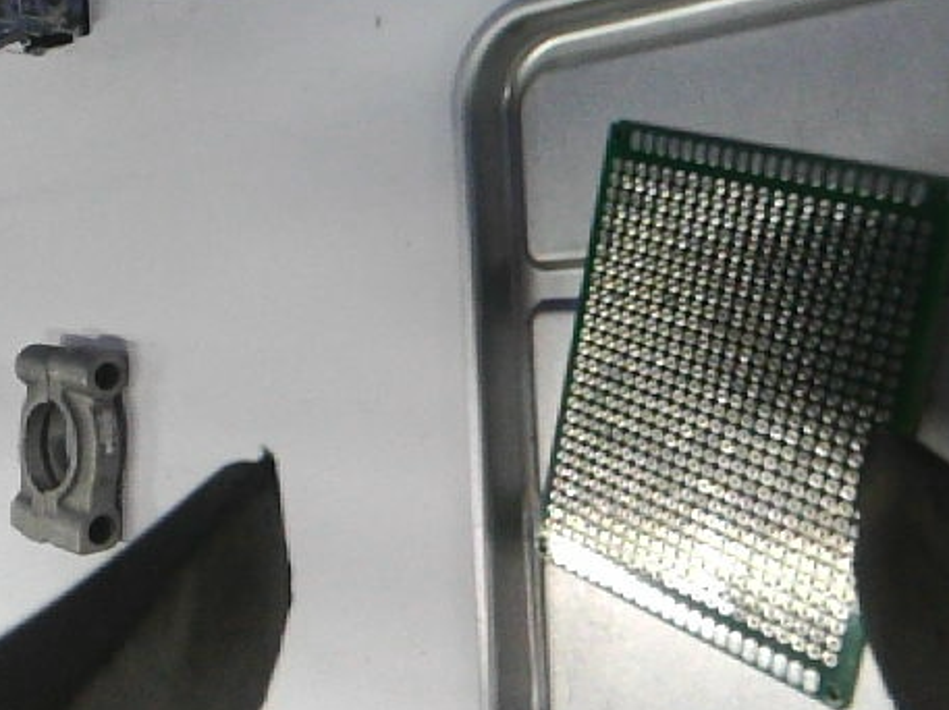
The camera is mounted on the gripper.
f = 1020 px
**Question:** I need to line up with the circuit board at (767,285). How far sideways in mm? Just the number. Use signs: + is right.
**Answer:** 30

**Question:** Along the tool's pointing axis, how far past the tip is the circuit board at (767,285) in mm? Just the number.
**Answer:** 49

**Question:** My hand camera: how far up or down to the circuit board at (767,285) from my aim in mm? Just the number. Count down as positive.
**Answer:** -9

